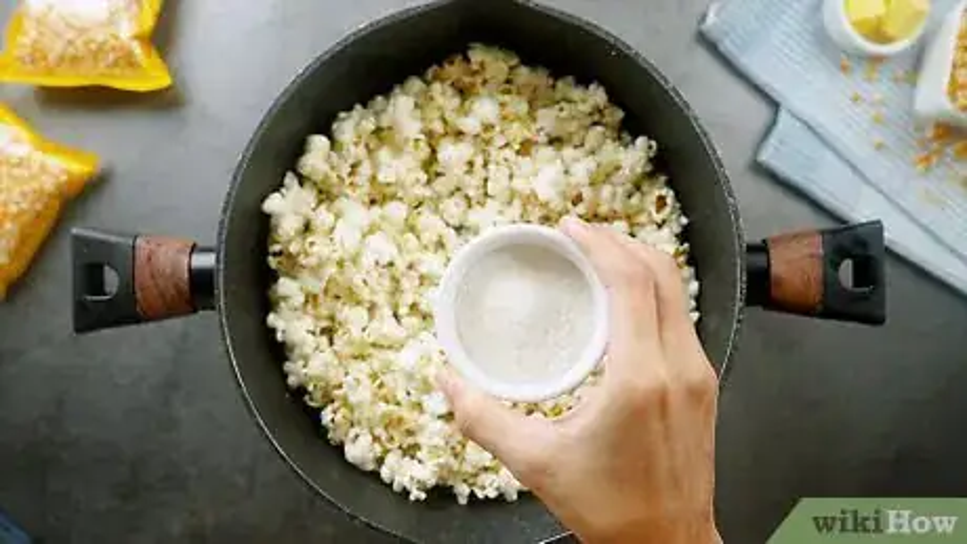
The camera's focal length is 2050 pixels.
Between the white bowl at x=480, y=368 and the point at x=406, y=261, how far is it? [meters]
0.112 metres

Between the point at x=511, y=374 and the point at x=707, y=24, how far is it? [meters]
0.309 metres

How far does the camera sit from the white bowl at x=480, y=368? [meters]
0.920 metres

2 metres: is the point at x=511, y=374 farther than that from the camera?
No

